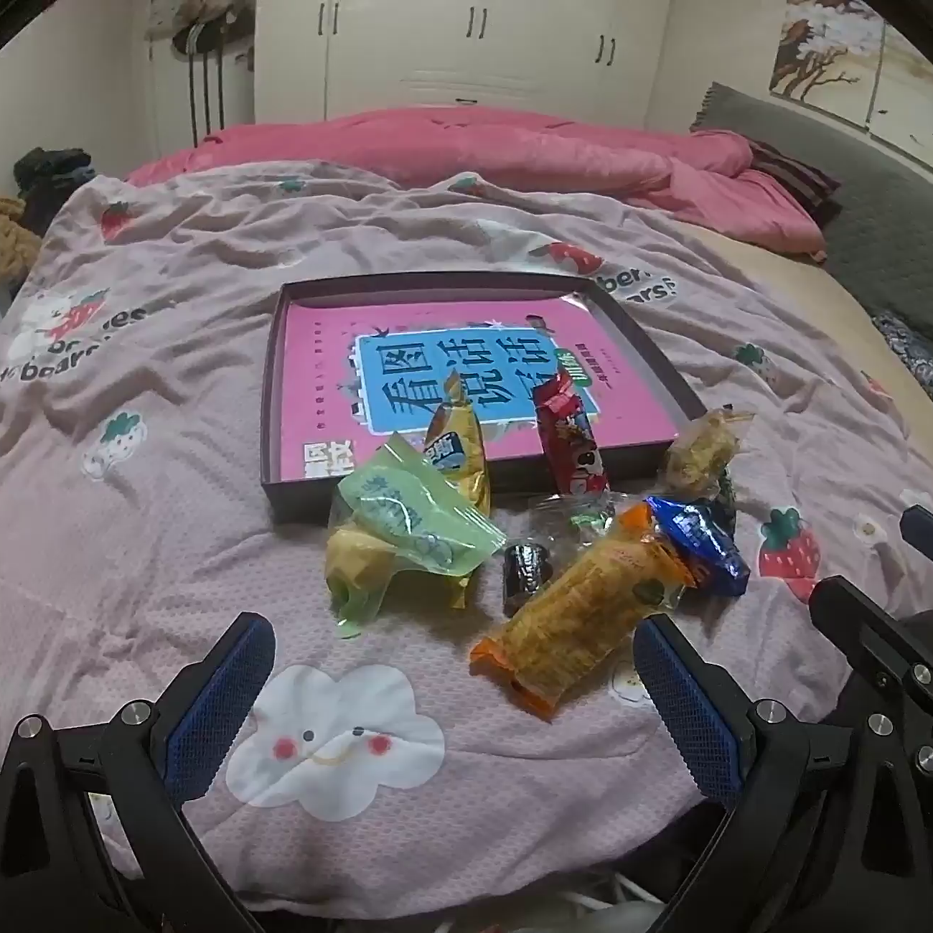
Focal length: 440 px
Operator: Suppose the wrist-camera picture is spun 180 degrees. Of the red packet located at (572, 438) or the orange pack, which ends up closer to the image's top? Answer in JSON.
Robot: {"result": "the orange pack"}
Operator: After an up-down flip of the picture, where would the green packet located at (410, 524) sit relative to the red packet located at (572, 438): right or left? Answer in JSON.
Robot: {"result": "left"}
Operator: From the camera, which is not to the left of the other, the orange pack or the green packet located at (410, 524)? Answer in JSON.
Robot: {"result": "the orange pack"}
